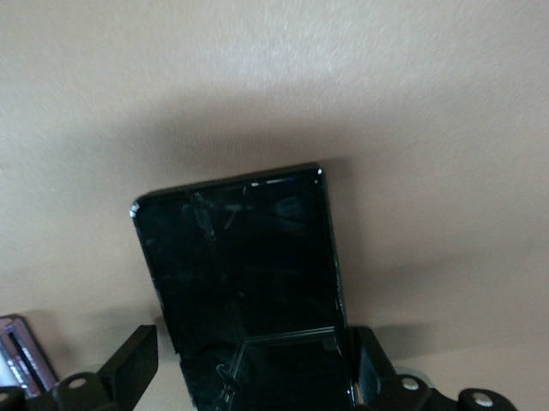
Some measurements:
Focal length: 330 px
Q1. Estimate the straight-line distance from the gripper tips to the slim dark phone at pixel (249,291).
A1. 2.0 in

